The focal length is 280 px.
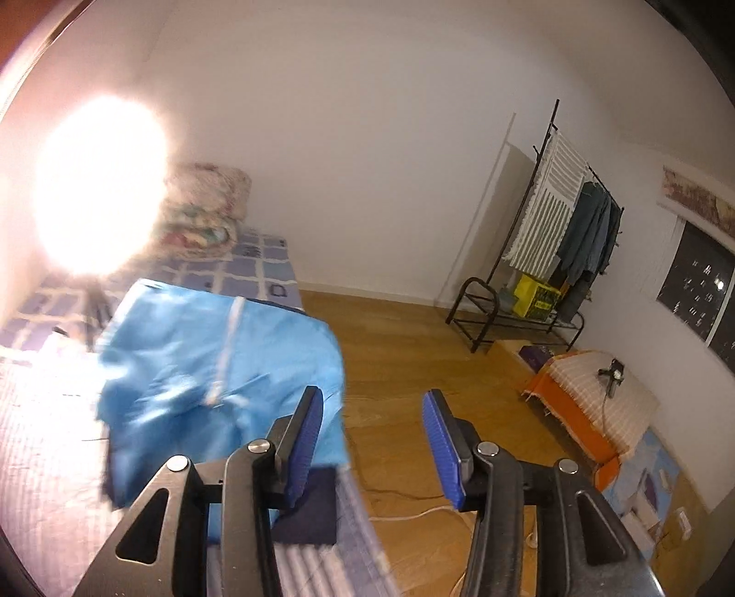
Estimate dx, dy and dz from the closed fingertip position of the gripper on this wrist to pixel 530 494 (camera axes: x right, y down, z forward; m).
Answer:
(0.044, 0.014, -0.071)

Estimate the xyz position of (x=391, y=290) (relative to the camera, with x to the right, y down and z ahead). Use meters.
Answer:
(0.136, -0.173, 1.962)

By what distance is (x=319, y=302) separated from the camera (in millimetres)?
1637

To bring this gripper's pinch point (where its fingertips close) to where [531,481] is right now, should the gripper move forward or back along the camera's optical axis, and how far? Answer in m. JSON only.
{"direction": "back", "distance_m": 0.068}

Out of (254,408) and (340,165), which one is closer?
(254,408)

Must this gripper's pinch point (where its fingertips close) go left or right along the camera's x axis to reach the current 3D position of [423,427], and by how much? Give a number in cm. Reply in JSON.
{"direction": "right", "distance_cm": 20.4}

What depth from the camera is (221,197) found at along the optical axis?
2.755ft

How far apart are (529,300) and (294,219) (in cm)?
164.6

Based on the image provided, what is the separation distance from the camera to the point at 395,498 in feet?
2.41

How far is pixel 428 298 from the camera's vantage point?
2109mm

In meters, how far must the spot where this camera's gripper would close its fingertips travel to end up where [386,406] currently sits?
1.02

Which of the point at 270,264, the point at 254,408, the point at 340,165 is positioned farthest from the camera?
the point at 340,165

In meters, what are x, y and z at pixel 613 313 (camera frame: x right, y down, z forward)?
(2.457, -0.023, 2.073)

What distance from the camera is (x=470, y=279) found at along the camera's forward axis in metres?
1.85

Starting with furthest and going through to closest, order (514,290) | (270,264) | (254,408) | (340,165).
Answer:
1. (514,290)
2. (340,165)
3. (270,264)
4. (254,408)

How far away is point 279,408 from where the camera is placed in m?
0.29

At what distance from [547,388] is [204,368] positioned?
156.1cm

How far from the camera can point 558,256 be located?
1.84 meters

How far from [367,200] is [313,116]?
0.59 meters

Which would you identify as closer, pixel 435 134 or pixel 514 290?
pixel 435 134

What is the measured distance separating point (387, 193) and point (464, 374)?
1.13 metres

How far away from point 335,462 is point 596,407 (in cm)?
141.4

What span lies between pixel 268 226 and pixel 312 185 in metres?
0.33

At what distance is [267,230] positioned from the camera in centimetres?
142.8

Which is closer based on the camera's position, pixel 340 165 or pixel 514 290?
pixel 340 165

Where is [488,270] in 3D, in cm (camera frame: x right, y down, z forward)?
(95.5, -36.9, 215.9)

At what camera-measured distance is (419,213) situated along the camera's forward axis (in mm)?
1712
